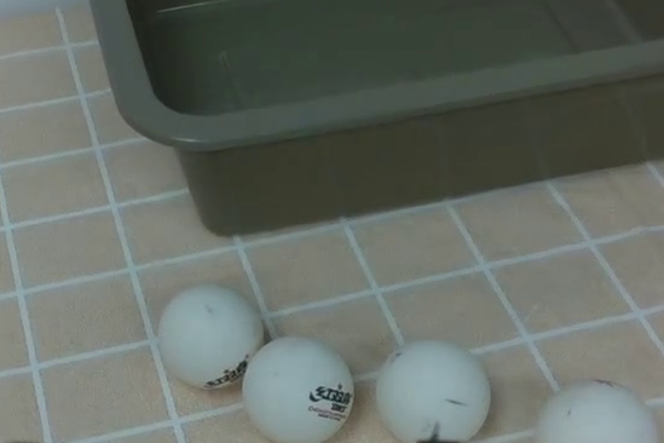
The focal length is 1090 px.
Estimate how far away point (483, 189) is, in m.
0.48
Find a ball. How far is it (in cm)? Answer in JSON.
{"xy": [295, 395], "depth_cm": 37.7}
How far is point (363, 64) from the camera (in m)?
0.55
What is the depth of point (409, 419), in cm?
37.8
